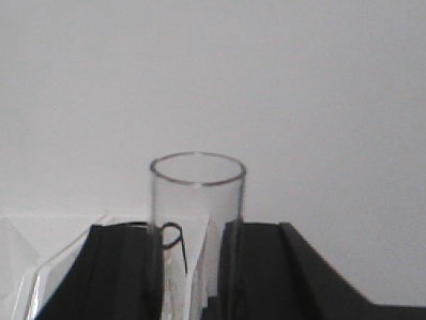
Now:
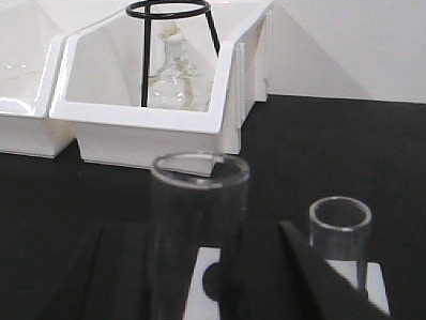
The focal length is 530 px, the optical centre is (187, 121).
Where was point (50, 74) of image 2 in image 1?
[23, 306]
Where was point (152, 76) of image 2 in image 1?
hidden
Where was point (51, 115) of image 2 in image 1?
out of view
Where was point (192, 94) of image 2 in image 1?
hidden
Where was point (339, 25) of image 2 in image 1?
hidden
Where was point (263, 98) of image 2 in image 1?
hidden
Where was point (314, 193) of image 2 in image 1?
out of view
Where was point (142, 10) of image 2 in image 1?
hidden
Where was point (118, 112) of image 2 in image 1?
out of view
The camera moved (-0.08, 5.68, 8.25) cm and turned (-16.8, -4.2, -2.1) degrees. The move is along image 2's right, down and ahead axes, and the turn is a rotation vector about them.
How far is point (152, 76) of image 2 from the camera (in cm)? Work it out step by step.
In image 1: hidden, so can't triangulate
Estimated depth ≈ 51.2 cm
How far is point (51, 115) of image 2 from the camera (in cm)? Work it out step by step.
In image 1: out of view, so can't triangulate
Estimated depth ≈ 45.6 cm
